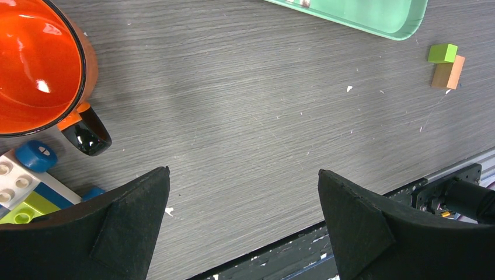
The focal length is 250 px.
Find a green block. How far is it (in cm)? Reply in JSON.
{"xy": [442, 52], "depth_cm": 37.6}
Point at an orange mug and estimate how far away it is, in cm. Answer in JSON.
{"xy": [48, 64], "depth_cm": 20.6}
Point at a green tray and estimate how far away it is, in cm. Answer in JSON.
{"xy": [389, 18], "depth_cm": 34.1}
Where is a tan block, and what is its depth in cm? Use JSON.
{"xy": [448, 71], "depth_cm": 39.1}
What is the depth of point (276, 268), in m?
0.367
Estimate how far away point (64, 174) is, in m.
0.232
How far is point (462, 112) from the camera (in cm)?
46.6
